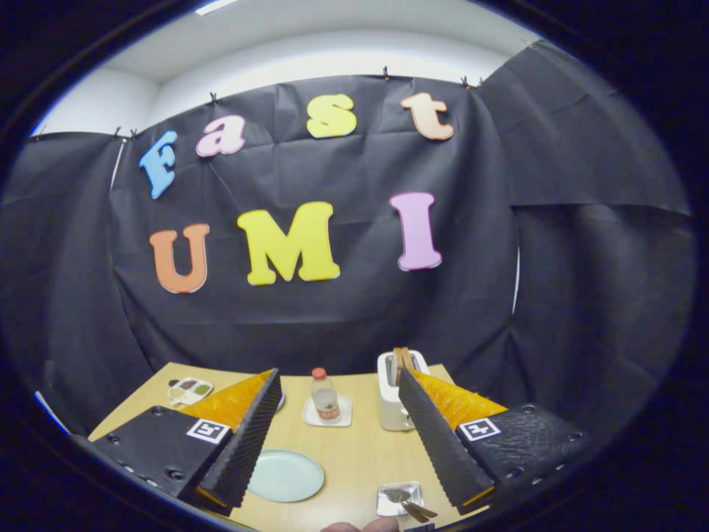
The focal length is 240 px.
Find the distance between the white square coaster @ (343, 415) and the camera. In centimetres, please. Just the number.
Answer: 52.7
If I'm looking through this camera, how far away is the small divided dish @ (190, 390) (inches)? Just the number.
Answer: 21.6
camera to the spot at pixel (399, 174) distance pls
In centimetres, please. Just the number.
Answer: 77.6
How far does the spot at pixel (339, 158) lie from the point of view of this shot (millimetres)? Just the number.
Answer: 766
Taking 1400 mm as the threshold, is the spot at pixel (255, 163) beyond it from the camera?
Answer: No
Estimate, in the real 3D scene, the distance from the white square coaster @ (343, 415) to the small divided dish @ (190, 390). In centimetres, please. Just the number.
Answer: 53.2
